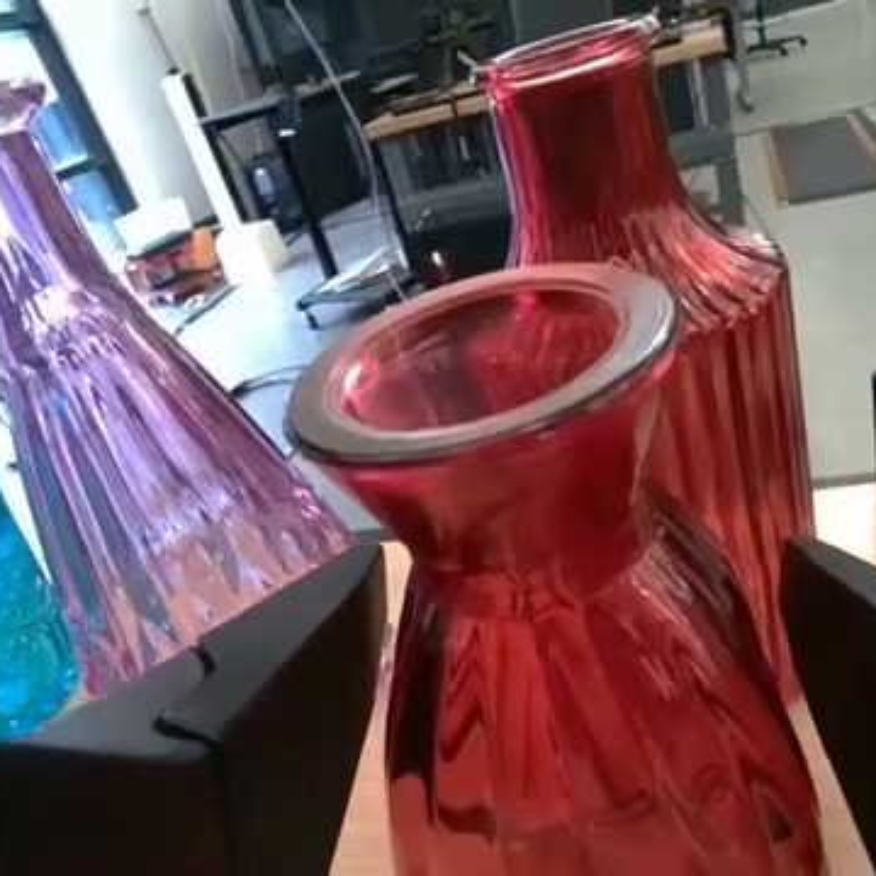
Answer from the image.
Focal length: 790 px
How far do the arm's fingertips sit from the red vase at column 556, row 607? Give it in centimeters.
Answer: 2.8 cm
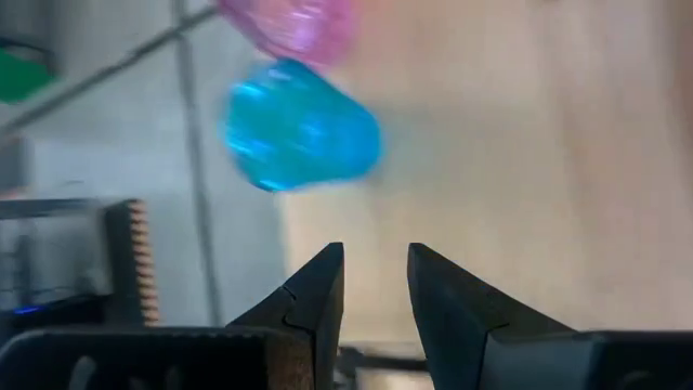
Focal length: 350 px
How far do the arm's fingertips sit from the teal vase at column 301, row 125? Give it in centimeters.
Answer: 9.0 cm
